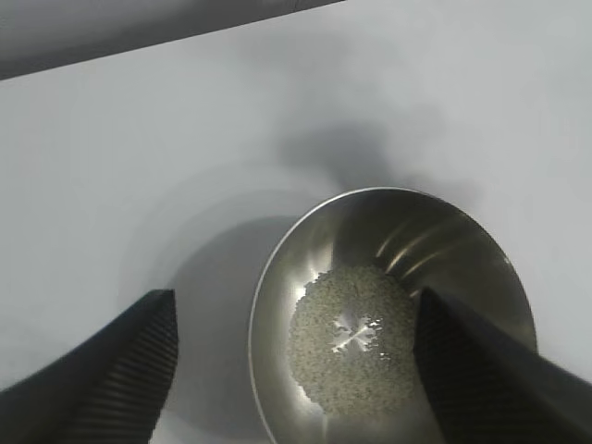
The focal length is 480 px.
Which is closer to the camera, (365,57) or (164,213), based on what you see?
(164,213)

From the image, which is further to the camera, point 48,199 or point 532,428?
point 48,199

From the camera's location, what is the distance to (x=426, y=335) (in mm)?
115

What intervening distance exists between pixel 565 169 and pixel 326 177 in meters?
0.265

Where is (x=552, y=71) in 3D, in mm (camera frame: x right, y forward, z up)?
(288, 553, 158)

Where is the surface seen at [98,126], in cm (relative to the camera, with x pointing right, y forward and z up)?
(-16.9, 40.0, 6.9)

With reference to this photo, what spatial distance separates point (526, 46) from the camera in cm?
55.5

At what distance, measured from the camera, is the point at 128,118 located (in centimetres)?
40.9

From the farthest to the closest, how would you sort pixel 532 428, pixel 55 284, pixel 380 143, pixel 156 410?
pixel 380 143, pixel 55 284, pixel 156 410, pixel 532 428

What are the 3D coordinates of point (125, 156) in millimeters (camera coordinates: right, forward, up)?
(-147, 399, 44)

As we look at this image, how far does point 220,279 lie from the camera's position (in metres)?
0.391

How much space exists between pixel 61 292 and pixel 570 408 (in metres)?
0.364

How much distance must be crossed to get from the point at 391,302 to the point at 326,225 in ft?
0.330

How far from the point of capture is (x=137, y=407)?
0.316 ft

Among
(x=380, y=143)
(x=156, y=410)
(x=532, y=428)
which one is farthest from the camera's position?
(x=380, y=143)

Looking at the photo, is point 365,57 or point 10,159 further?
point 365,57

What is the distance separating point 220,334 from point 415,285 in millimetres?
165

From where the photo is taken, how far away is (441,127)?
486mm

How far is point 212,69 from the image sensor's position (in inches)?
17.45

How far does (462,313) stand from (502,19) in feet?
1.809

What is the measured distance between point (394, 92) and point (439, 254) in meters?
0.193

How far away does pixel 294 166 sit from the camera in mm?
435

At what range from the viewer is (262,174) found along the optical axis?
425 mm
